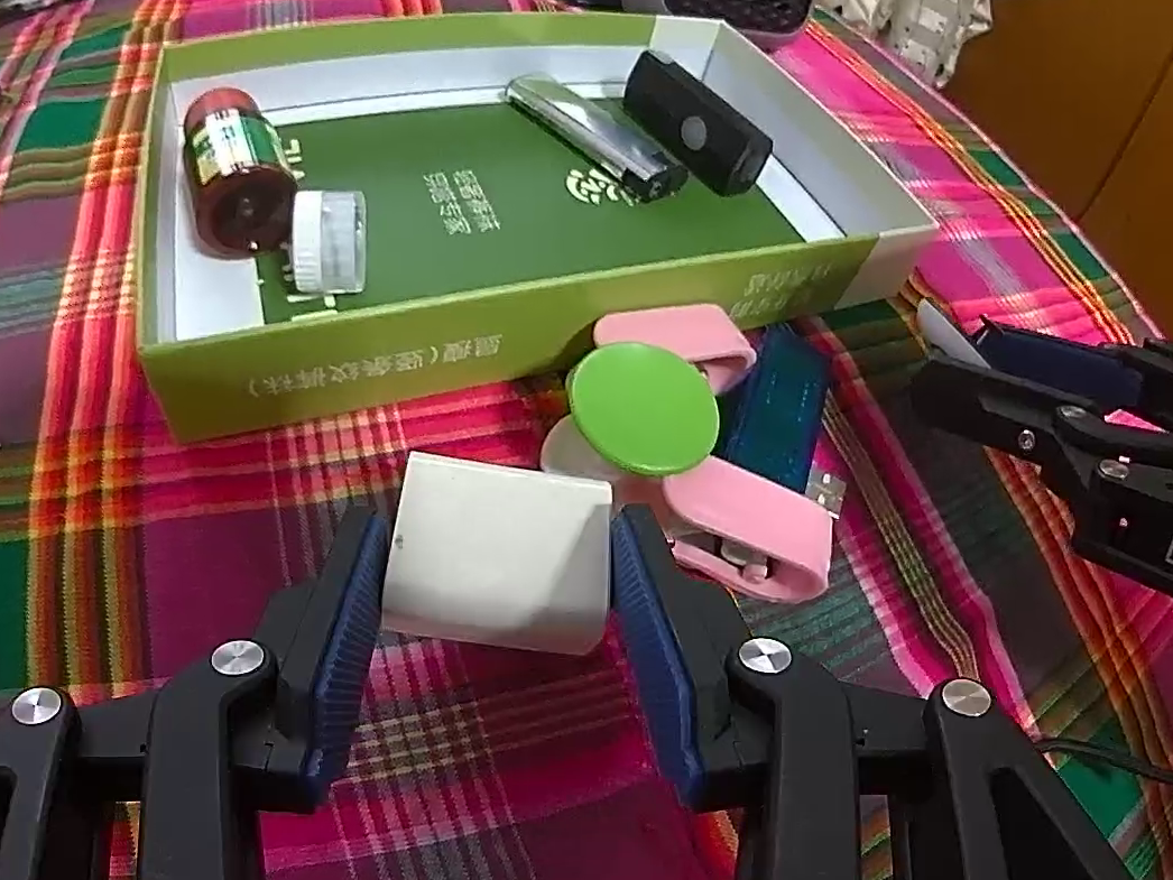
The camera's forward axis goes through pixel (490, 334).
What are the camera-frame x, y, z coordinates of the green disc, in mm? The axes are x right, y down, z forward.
[31, 13, 141]
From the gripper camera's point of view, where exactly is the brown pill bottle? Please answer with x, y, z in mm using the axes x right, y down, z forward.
[-69, -47, 171]
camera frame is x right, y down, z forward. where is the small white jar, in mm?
[-41, -26, 170]
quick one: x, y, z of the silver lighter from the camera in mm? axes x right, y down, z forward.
[38, -74, 239]
